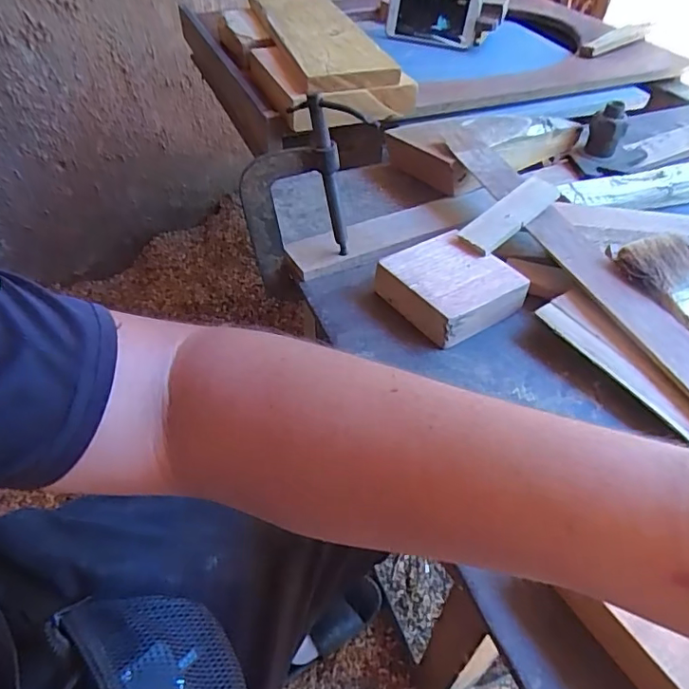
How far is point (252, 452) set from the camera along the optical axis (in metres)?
0.217

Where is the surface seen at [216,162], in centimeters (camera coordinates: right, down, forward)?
(-32.9, -46.9, 137.7)

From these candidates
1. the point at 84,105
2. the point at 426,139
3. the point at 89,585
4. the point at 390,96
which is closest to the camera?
the point at 89,585

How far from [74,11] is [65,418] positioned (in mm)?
1136

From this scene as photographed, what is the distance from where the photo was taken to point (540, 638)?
28.3 cm

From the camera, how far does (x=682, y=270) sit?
423 millimetres

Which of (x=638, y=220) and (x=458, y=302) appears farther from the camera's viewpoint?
(x=638, y=220)

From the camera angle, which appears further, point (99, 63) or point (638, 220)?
point (99, 63)

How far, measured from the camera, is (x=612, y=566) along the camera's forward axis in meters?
0.131

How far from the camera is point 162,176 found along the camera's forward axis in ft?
4.451

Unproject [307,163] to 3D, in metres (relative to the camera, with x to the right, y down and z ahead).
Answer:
(-0.030, -0.146, 0.430)

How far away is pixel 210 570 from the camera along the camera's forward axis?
1.417 feet

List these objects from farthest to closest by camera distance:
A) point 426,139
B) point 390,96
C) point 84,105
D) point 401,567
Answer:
point 84,105 > point 401,567 > point 390,96 > point 426,139

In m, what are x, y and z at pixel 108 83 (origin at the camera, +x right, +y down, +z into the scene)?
(-0.506, -0.561, 1.145)

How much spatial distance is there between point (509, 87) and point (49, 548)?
0.753 m

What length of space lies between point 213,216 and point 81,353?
1285 mm

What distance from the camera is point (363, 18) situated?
0.994 meters

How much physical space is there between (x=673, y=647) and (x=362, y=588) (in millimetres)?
742

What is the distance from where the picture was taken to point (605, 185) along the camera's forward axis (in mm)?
562

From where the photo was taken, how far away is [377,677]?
875 mm

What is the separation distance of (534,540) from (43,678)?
355mm

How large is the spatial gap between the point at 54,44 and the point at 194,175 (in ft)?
1.325

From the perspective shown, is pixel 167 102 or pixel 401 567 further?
pixel 167 102
